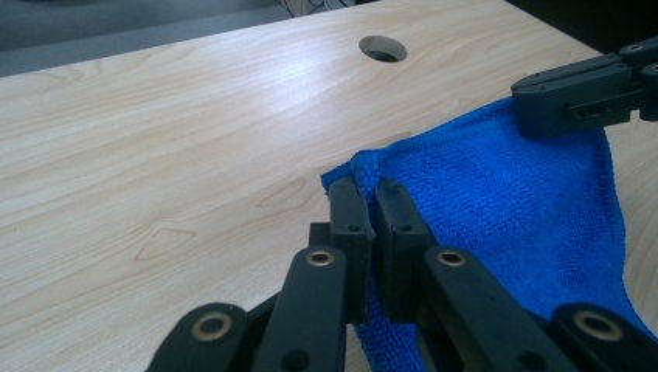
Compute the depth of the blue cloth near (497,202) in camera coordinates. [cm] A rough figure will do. 13 cm
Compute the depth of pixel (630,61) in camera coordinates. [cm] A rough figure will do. 14 cm
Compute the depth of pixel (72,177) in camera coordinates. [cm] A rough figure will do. 20 cm
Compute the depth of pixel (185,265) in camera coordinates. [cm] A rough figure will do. 18 cm
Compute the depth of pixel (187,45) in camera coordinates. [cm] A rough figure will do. 29 cm
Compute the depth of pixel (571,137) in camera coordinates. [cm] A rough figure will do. 16 cm
